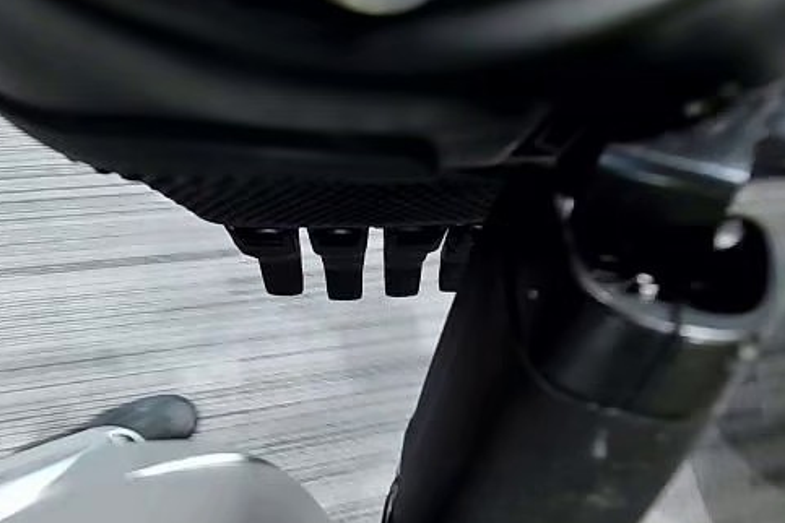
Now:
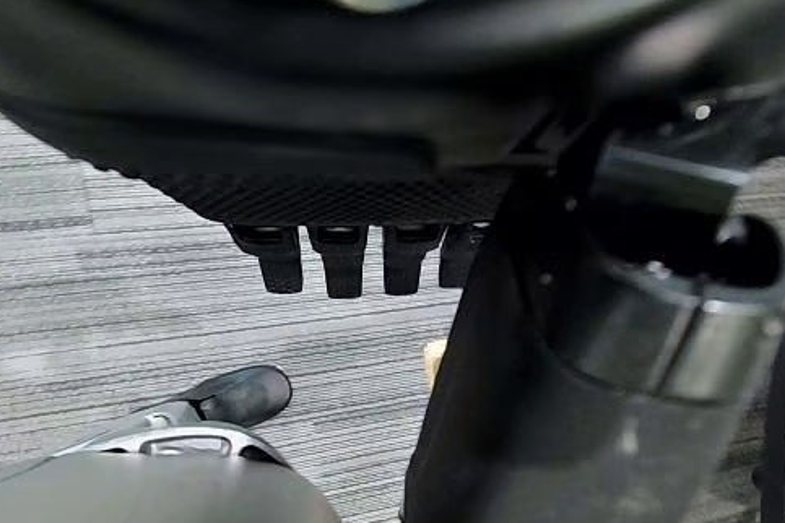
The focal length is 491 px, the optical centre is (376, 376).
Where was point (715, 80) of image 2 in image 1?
on the gripper
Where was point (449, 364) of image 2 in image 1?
on the gripper
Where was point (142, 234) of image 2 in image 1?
hidden
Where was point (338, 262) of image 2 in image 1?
on the gripper
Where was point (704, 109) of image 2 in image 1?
on the gripper
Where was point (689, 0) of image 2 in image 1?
on the gripper
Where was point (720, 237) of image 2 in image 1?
on the gripper
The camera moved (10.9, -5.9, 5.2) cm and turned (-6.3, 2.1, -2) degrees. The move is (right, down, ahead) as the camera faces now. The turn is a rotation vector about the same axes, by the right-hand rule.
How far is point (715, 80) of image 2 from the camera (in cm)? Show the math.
Match in image 1: it moves with the camera, so can't triangulate
Depth ≈ 4.0 cm
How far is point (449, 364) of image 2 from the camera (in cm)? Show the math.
Match in image 1: it moves with the camera, so can't triangulate
Depth ≈ 6.1 cm
